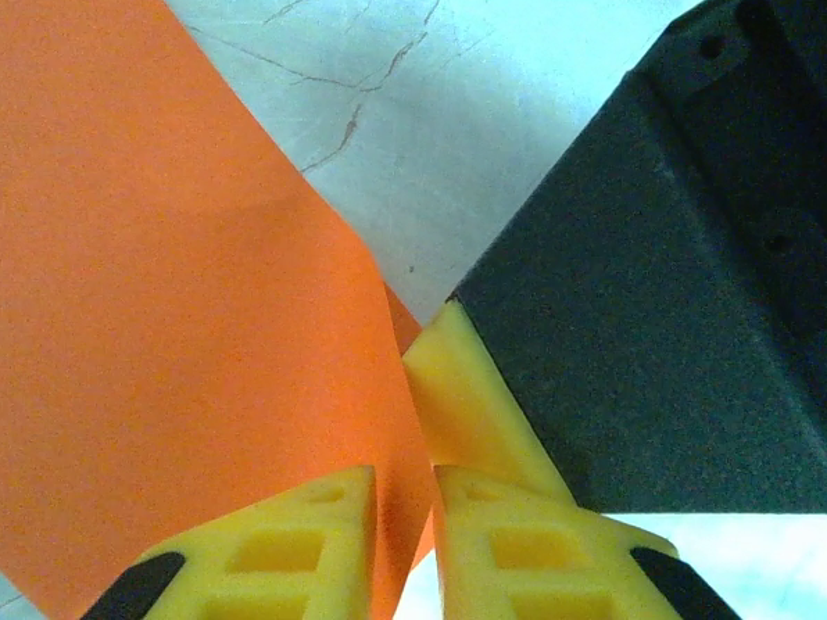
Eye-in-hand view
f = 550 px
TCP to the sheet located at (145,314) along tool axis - 3 centimetres
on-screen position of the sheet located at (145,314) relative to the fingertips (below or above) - Above
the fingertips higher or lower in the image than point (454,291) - Lower
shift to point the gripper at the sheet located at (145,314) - Left: 5 centimetres; up: 2 centimetres
